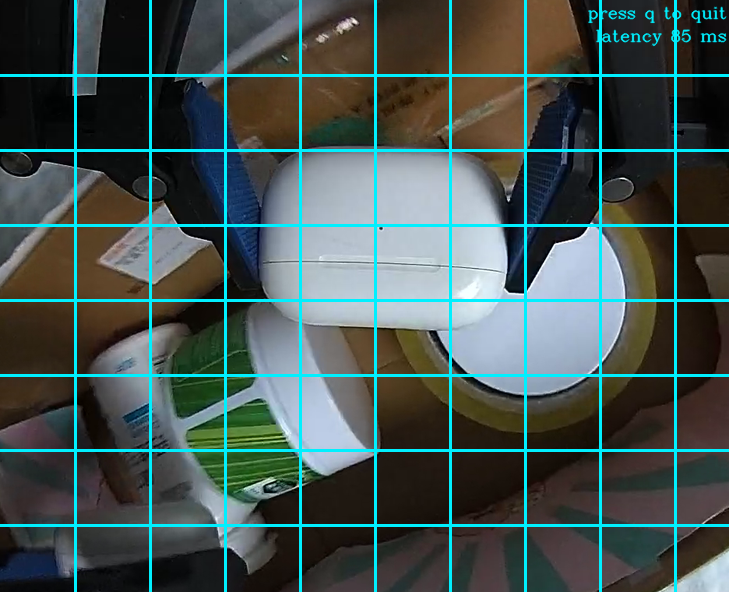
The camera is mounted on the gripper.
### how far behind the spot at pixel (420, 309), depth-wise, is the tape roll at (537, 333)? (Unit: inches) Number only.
2.0

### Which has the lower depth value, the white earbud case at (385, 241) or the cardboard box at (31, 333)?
white earbud case

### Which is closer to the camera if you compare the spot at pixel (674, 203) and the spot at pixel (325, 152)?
spot at pixel (325, 152)

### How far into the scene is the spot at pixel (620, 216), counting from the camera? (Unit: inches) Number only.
5.9

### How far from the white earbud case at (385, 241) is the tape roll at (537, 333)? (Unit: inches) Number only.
3.1

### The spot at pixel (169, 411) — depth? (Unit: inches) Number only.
5.8

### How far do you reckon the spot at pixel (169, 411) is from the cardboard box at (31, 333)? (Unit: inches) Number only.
2.6

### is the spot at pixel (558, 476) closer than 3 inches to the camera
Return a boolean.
false

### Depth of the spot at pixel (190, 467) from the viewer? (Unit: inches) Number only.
6.2

